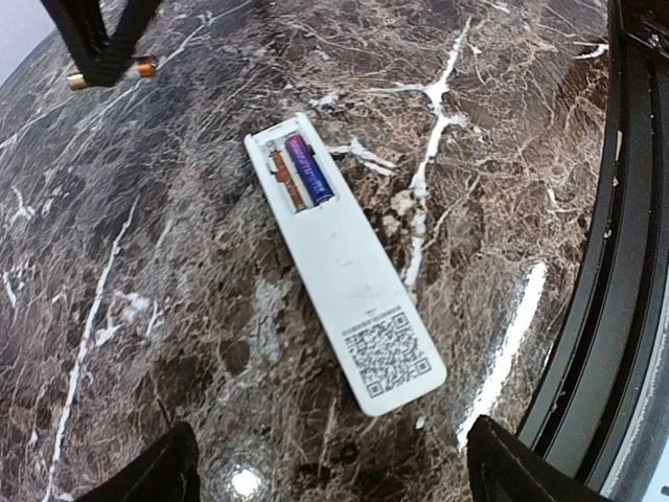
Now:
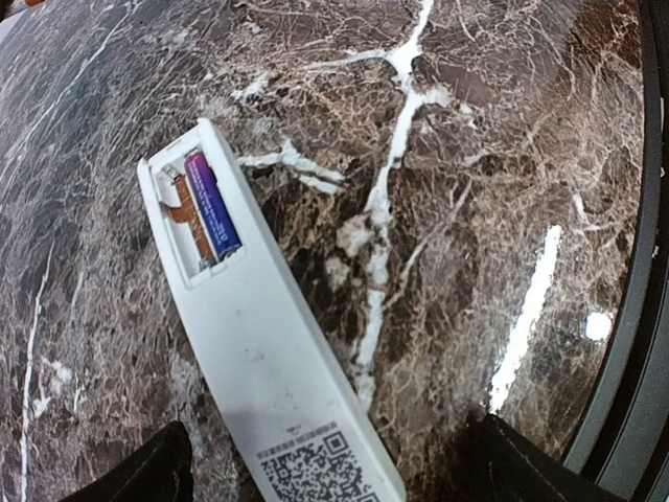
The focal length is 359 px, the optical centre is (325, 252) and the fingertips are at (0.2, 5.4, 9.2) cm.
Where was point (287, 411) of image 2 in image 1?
[367, 299]
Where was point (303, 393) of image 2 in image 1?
[378, 287]
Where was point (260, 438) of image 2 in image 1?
[345, 320]
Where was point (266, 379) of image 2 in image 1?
[352, 277]
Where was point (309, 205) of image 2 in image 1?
[372, 181]
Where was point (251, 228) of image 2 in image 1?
[341, 185]
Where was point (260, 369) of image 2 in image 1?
[348, 271]
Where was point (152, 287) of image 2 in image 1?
[243, 230]
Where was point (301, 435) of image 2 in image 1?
[376, 315]
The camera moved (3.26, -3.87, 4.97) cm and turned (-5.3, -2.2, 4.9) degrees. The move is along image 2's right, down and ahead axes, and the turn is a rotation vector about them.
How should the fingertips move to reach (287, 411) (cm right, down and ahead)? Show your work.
Match in image 1: (367, 299)
Lens distortion: small
With the camera's turn undone = (367, 299) rotated by (5.3, 2.2, -4.9) degrees = (383, 261)
Shift in y = 261 - 411 = -150 px
Pixels from centre = 261 - 252 = 9 px
Depth = (focal length * move down - pixels from centre * move ahead) / shift = (359 * (-3.87) - 9 * 4.97) / (-150) = (-1389.33 - 44.73) / (-150) = -1434.06 / (-150) = 9.6 cm
Right of the camera ≈ -1.1 cm
Down from the camera ≈ 4.5 cm
Offset = (right, down, depth) - fingertips = (-1.1, 4.5, 9.6) - (0.2, 5.4, 9.2) = (-1.3, -0.9, 0.4) cm
Is that point where the fingertips would close? maybe
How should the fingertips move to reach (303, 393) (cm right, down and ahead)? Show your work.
Match in image 1: (378, 287)
Lens distortion: small
With the camera's turn undone = (378, 287) rotated by (5.3, 2.2, -4.9) degrees = (393, 249)
Shift in y = 249 - 393 = -144 px
Pixels from centre = 249 - 252 = -3 px
Depth = (focal length * move down - pixels from centre * move ahead) / shift = (359 * (-3.87) - (-3) * 4.97) / (-144) = (-1389.33 - (-14.91)) / (-144) = -1374.42 / (-144) = 9.5 cm
Right of the camera ≈ -0.6 cm
Down from the camera ≈ 4.0 cm
Offset = (right, down, depth) - fingertips = (-0.6, 4.0, 9.5) - (0.2, 5.4, 9.2) = (-0.8, -1.4, 0.3) cm
Is that point where the fingertips would close? maybe
